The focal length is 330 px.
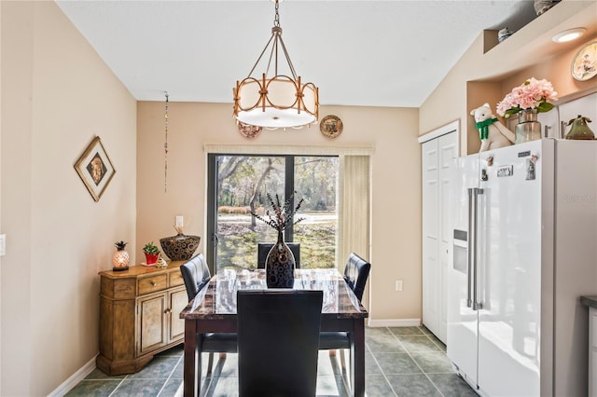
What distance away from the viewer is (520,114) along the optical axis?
2145mm

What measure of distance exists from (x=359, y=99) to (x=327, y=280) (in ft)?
6.61

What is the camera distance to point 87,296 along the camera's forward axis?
8.79 ft

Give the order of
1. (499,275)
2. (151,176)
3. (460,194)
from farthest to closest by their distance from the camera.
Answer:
(151,176) > (460,194) > (499,275)

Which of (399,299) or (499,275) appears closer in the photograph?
(499,275)

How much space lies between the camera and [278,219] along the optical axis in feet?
7.38

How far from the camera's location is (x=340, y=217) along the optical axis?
377 centimetres

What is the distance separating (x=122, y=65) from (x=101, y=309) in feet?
6.89

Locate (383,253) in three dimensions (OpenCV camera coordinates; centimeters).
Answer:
(95, 61, 372)

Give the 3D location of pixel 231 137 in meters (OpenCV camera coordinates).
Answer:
(-0.73, -0.66, 3.63)

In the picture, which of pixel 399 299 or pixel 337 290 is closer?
pixel 337 290

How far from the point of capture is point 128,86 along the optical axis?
3281 millimetres

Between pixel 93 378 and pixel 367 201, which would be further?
pixel 367 201

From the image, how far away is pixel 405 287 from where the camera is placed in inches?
147

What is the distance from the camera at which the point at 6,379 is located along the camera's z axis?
6.25 feet

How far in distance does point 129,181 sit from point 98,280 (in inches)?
40.7

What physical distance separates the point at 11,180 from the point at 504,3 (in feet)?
10.9

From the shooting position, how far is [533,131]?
205 centimetres

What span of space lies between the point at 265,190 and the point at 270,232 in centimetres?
48

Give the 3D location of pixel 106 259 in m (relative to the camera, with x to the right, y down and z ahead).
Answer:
(-1.71, 0.55, 2.98)

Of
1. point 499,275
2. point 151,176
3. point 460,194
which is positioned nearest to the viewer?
point 499,275

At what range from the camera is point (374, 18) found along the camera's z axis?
8.04 ft

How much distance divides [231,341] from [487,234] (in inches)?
72.6
